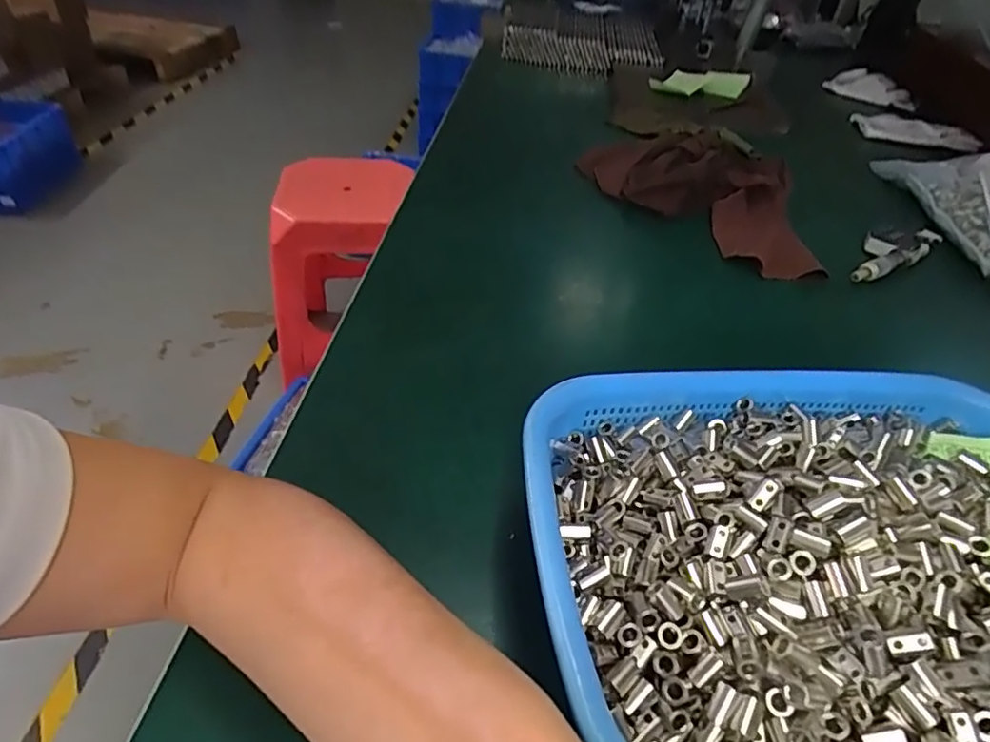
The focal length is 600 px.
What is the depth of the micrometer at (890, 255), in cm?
60.7
